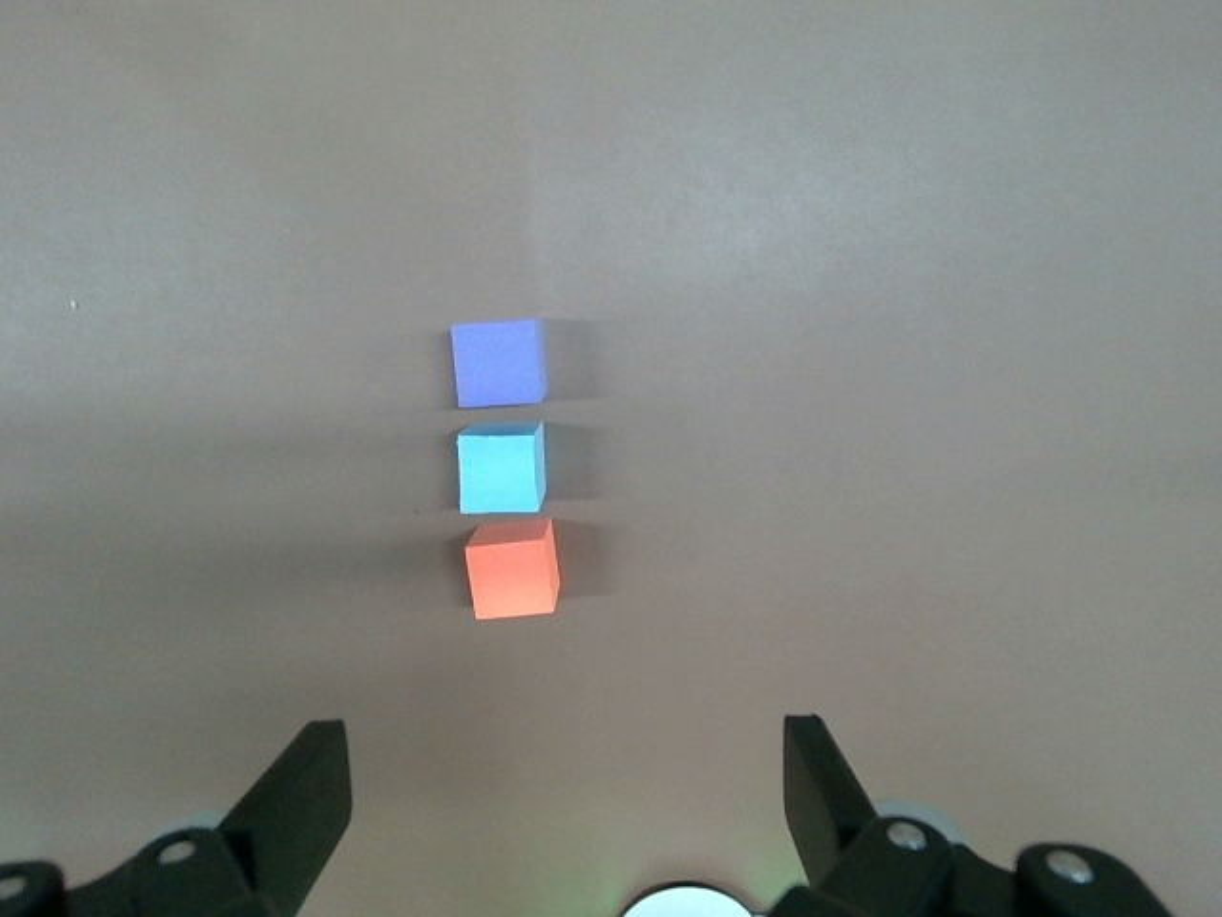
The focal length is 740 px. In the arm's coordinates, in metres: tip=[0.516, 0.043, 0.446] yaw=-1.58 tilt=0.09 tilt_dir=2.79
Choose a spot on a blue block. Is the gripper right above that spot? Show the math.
Blue block: pixel (499, 354)
Going straight down, the gripper lands at: (614, 422)
Gap right in the picture ≈ -0.081 m
Gap up in the picture ≈ 0.060 m
Picture right, in the arm's axes = (cos(yaw), sin(yaw)) = (cos(-1.58), sin(-1.58)) = (-0.009, -1.000)
Picture up, in the arm's axes = (-sin(yaw), cos(yaw)) = (1.000, -0.009)
Move = gap right · picture right + gap up · picture up = -0.081 · (-0.009, -1.000) + 0.060 · (1.000, -0.009) = (0.061, 0.080) m
New position = tip + move = (0.516, 0.043) + (0.061, 0.080) = (0.577, 0.123) m
Distance to move = √(0.061² + 0.080²) = 0.101 m
Lined up (within 0.02 m)? 0.101 ≥ 0.02, so no
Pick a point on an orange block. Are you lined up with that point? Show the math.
Orange block: pixel (510, 554)
Going straight down, the gripper lands at: (614, 422)
Gap right in the picture ≈ -0.079 m
Gap up in the picture ≈ -0.093 m
Picture right, in the arm's axes = (cos(yaw), sin(yaw)) = (cos(-1.58), sin(-1.58)) = (-0.009, -1.000)
Picture up, in the arm's axes = (-sin(yaw), cos(yaw)) = (1.000, -0.009)
Move = gap right · picture right + gap up · picture up = -0.079 · (-0.009, -1.000) + (-0.093) · (1.000, -0.009) = (-0.092, 0.080) m
New position = tip + move = (0.516, 0.043) + (-0.092, 0.080) = (0.424, 0.123) m
Distance to move = √((-0.092)² + 0.080²) = 0.122 m
Lined up (within 0.02 m)? 0.122 ≥ 0.02, so no
